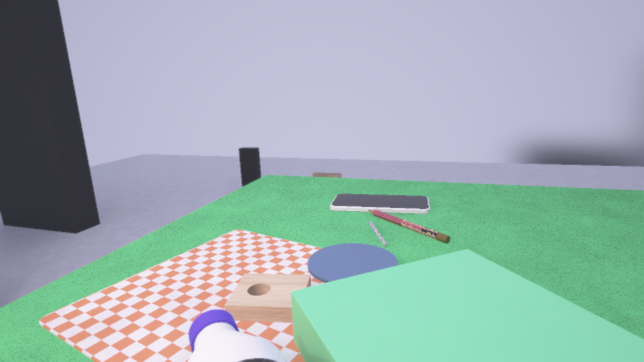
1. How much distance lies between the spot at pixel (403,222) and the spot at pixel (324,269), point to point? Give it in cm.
About 16 cm
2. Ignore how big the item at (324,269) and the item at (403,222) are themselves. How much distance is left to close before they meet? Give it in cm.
About 7 cm
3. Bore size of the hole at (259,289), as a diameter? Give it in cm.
About 2 cm
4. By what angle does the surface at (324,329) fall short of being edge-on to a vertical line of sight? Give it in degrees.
About 89 deg
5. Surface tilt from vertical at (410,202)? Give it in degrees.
About 90 deg
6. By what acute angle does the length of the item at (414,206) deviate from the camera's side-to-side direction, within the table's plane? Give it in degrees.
About 13 deg
